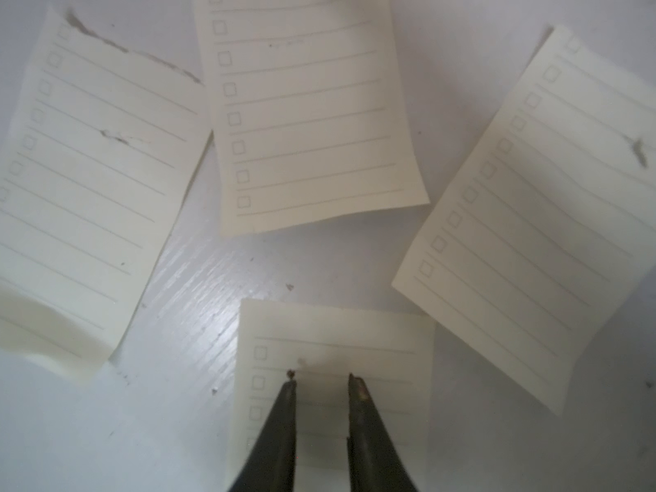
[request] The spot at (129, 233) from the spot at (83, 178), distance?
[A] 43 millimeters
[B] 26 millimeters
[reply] B
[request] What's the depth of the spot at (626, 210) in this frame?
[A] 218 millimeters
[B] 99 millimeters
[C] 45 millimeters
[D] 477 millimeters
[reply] B
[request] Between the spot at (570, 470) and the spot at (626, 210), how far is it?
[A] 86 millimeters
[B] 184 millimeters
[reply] A
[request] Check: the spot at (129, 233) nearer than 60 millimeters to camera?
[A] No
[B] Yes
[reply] A
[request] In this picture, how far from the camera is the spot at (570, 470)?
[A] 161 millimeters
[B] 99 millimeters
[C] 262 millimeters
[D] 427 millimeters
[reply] B
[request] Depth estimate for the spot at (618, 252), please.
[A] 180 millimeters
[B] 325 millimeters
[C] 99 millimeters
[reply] C
